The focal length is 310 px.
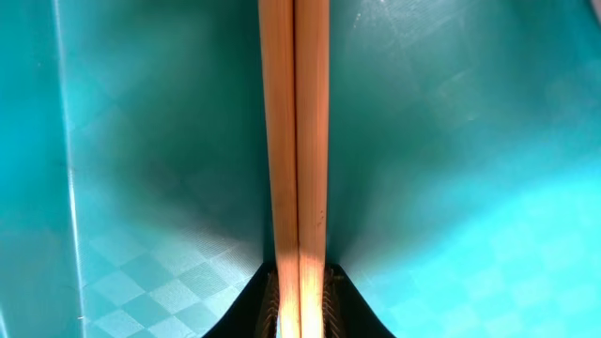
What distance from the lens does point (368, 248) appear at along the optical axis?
9.2cm

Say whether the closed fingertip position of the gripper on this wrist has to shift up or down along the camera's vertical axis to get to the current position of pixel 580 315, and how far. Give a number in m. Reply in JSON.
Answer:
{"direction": "down", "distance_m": 0.018}

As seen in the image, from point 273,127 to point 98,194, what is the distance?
5.3 cm

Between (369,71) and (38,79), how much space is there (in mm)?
74

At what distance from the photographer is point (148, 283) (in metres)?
0.096

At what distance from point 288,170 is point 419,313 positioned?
7.2 cm

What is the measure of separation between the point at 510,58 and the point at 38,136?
0.112 meters

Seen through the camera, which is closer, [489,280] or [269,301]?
[269,301]

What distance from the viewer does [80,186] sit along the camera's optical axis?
0.081m

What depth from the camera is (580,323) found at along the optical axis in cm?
10.8

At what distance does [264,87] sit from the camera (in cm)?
7.0

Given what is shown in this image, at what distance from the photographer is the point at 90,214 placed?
0.279 ft

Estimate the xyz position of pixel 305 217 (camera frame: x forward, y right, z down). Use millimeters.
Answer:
(80, 1, 12)

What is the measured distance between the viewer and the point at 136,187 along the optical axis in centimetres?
8.2

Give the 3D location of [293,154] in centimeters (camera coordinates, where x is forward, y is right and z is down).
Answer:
(7.5, -0.2, -0.4)

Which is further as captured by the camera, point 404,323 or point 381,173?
point 404,323

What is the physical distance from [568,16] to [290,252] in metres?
0.086

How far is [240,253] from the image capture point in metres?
0.091

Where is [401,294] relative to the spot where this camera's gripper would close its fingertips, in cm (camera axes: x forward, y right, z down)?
(0.6, 3.4, 0.8)

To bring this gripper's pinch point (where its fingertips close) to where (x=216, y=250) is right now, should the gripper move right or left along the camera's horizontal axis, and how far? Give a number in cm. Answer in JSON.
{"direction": "left", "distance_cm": 2.4}

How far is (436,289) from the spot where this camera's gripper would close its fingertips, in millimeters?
46

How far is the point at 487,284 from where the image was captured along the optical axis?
100 millimetres

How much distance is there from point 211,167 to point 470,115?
6.7 cm

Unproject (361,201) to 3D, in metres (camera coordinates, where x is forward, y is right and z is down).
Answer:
(0.085, 0.016, 0.009)
